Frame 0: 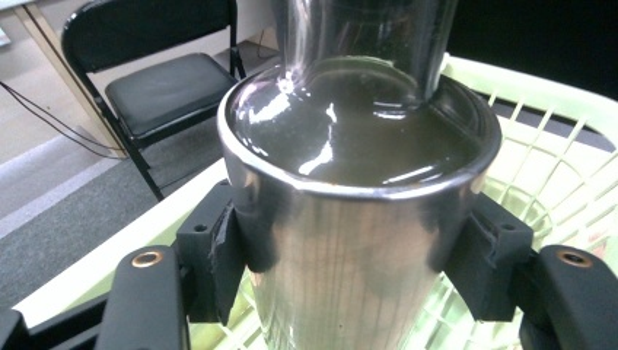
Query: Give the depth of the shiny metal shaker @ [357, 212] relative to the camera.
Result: approximately 5.3 centimetres
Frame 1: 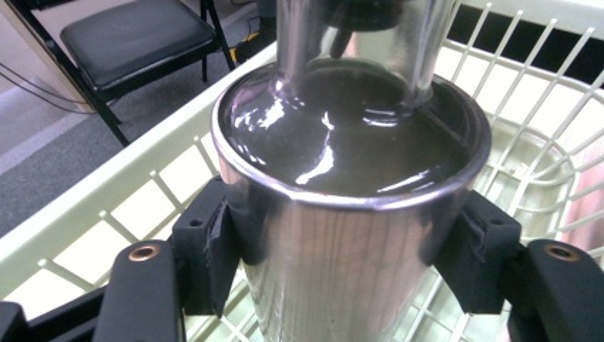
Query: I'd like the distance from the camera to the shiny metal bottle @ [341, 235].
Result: approximately 5.5 centimetres
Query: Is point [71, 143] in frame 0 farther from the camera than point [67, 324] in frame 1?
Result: yes
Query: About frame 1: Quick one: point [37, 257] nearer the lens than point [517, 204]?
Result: yes
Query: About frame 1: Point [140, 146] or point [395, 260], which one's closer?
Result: point [395, 260]
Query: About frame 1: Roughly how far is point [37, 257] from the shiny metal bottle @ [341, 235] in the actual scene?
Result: approximately 14.9 centimetres
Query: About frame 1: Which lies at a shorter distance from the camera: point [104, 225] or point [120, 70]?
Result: point [104, 225]
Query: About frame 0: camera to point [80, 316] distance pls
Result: approximately 6.3 centimetres
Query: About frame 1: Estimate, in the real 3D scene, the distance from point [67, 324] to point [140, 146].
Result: approximately 11.0 centimetres
